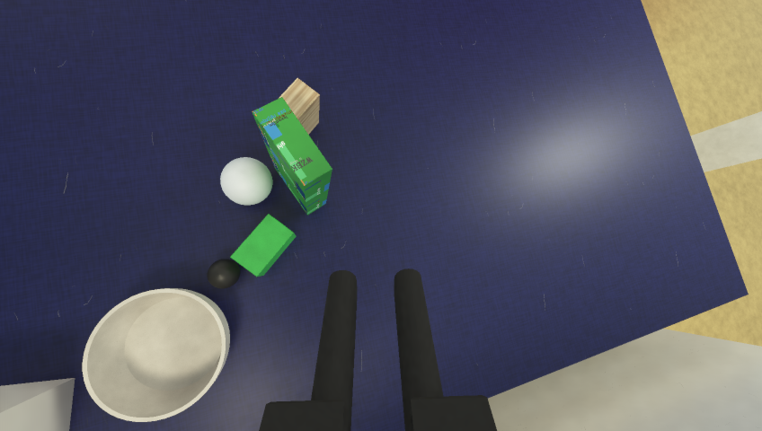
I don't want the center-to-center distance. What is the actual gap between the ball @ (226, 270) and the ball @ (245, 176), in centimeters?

7.7 centimeters

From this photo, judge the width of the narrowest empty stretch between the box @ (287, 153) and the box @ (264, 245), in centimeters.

3.6 centimeters

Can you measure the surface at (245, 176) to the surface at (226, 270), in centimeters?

12.6 centimeters

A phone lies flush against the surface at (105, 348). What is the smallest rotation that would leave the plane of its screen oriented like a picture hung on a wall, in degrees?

11 degrees

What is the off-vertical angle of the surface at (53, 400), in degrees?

0 degrees

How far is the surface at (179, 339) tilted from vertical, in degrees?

90 degrees

